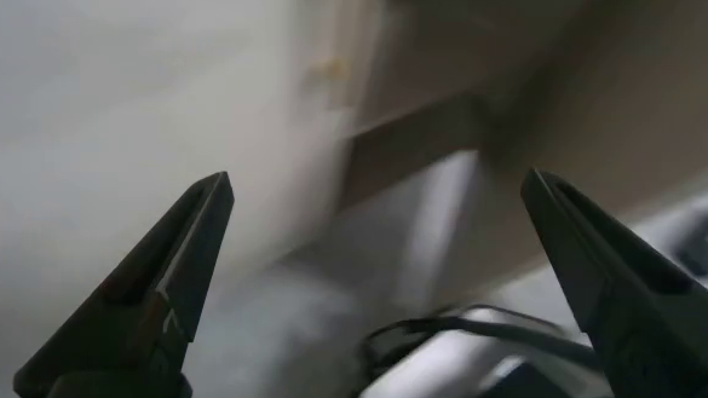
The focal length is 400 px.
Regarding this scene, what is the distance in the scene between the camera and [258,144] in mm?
371

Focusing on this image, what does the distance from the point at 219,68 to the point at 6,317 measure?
33.3 centimetres

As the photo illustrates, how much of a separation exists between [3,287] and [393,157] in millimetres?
676

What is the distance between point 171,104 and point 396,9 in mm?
455

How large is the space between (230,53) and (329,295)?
643 mm

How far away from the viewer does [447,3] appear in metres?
0.641

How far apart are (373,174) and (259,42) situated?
588mm

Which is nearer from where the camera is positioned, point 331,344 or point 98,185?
point 98,185

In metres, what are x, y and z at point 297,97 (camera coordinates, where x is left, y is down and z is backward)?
(0.049, -0.087, -0.338)

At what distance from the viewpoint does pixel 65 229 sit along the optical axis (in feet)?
1.039

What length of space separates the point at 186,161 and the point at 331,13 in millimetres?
167

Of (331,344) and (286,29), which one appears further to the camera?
(331,344)

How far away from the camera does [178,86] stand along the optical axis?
0.836 feet

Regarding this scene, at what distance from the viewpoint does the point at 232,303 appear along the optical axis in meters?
0.780

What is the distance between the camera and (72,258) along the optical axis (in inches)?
14.13

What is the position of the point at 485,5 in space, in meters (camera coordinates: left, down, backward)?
(-0.216, -0.317, -0.649)

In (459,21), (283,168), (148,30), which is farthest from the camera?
(459,21)

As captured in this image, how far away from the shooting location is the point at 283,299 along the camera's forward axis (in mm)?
803

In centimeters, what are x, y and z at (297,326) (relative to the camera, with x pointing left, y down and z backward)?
(11.4, 25.4, -79.2)

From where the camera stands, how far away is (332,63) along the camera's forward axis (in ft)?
1.069

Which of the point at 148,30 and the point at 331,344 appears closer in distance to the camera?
the point at 148,30

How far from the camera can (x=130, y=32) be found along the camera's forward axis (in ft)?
0.672

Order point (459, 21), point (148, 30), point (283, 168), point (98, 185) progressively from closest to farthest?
point (148, 30) → point (98, 185) → point (283, 168) → point (459, 21)
